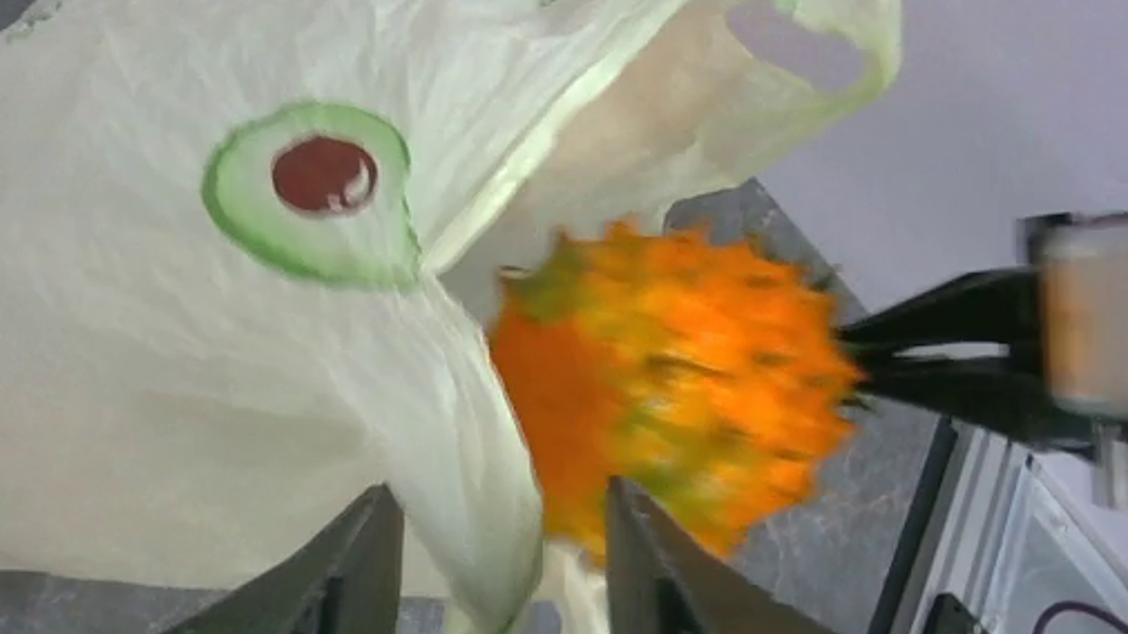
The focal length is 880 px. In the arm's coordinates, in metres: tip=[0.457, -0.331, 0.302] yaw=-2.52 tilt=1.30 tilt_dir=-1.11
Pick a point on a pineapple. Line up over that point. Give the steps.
Pineapple: pixel (677, 378)
Going straight down, the gripper lands at: (501, 500)
Error right in the picture ≈ 0.060 m
Error up in the picture ≈ 0.042 m
Picture right, in the arm's axes = (cos(yaw), sin(yaw)) = (cos(-2.52), sin(-2.52)) = (-0.813, -0.582)
Picture up, in the arm's axes = (-sin(yaw), cos(yaw)) = (0.582, -0.813)
Move = error right × picture right + error up × picture up = 0.060 × (-0.813, -0.582) + 0.042 × (0.582, -0.813) = (-0.024, -0.069) m
Goal = tip + move = (0.457, -0.331) + (-0.024, -0.069) = (0.433, -0.400) m
Length of the move = √((-0.024)² + (-0.069)²) = 0.073 m
Lined up already (within 0.02 m)? 0.073 ≥ 0.02, so no
